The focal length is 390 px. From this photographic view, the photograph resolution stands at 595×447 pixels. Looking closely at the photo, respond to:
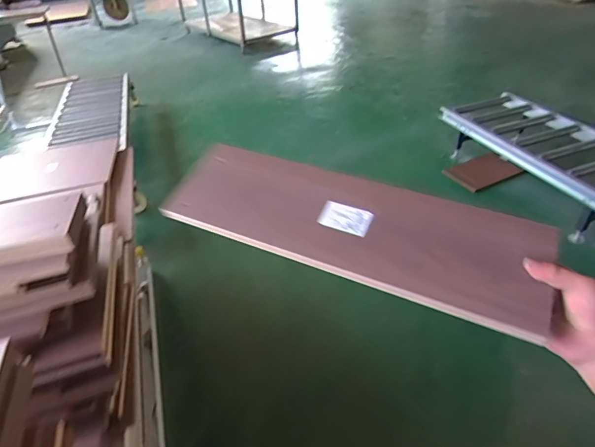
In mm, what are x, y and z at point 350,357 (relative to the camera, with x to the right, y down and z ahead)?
(216, 548, 1588)

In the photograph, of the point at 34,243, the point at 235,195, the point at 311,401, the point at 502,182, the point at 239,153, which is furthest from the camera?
the point at 502,182

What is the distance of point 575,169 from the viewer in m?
2.27

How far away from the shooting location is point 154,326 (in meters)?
1.73

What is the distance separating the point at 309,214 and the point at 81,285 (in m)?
0.52

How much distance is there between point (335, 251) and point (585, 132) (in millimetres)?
2199

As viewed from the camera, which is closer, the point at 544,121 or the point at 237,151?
the point at 237,151

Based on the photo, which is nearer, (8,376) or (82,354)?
(8,376)

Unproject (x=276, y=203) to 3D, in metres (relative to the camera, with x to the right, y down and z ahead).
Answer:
(-0.028, -0.027, 0.521)

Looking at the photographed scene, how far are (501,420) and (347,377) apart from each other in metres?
0.54

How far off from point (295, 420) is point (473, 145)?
177.3cm

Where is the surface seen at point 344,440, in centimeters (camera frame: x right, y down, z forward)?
(17.5, 81.6, 146.8)

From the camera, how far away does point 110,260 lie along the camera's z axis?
96.0cm

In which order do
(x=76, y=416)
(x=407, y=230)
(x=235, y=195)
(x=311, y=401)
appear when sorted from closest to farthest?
(x=407, y=230) < (x=235, y=195) < (x=76, y=416) < (x=311, y=401)

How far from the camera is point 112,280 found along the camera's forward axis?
3.071ft

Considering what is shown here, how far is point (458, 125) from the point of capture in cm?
229.5

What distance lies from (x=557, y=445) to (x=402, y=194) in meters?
1.19

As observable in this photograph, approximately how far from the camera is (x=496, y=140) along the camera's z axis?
2099 millimetres

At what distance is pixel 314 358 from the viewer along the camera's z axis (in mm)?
1599

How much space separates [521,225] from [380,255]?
177 mm

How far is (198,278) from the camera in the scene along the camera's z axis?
2.25 metres

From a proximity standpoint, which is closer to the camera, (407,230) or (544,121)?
(407,230)

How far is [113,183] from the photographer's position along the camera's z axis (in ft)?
5.41
